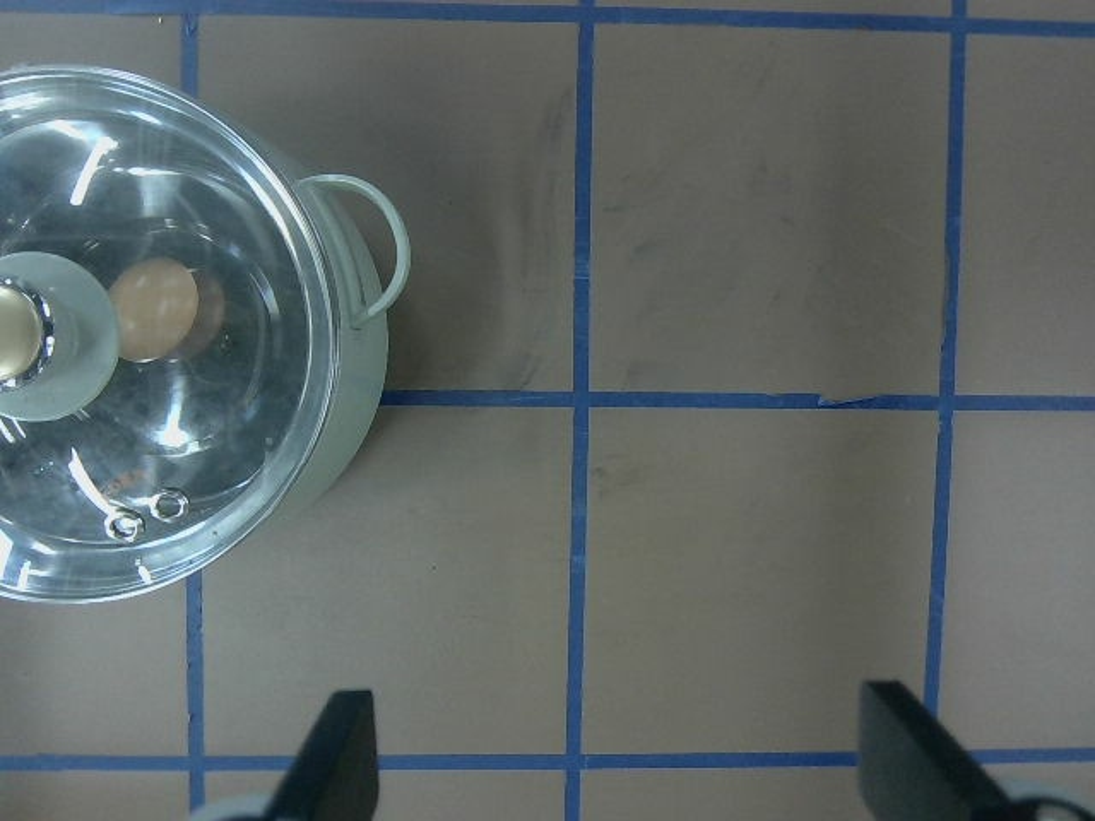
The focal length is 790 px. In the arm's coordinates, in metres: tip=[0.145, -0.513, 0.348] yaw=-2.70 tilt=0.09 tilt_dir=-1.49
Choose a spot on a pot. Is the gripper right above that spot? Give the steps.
Pot: at (195, 303)
Where the gripper would land: (556, 495)
Error right in the image ≈ -0.194 m
Error up in the image ≈ 0.115 m
Image right, in the arm's axes = (cos(yaw), sin(yaw)) = (cos(-2.70), sin(-2.70)) = (-0.904, -0.427)
Image up, in the arm's axes = (-sin(yaw), cos(yaw)) = (0.427, -0.904)
Move = error right * image right + error up * image up = -0.194 * (-0.904, -0.427) + 0.115 * (0.427, -0.904) = (0.224, -0.021) m
Target = tip + move = (0.145, -0.513) + (0.224, -0.021) = (0.369, -0.534) m
Length of the move = sqrt(0.224^2 + (-0.021)^2) = 0.225 m
Lined up (within 0.02 m)? 0.225 >= 0.02, so no
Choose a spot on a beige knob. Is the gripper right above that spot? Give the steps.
Beige knob: at (21, 324)
Where the gripper would land: (556, 495)
Error right in the image ≈ -0.208 m
Error up in the image ≈ 0.093 m
Image right, in the arm's axes = (cos(yaw), sin(yaw)) = (cos(-2.70), sin(-2.70)) = (-0.904, -0.427)
Image up, in the arm's axes = (-sin(yaw), cos(yaw)) = (0.427, -0.904)
Move = error right * image right + error up * image up = -0.208 * (-0.904, -0.427) + 0.093 * (0.427, -0.904) = (0.228, 0.005) m
Target = tip + move = (0.145, -0.513) + (0.228, 0.005) = (0.373, -0.508) m
Length of the move = sqrt(0.228^2 + 0.005^2) = 0.228 m
Lined up (within 0.02 m)? 0.228 >= 0.02, so no
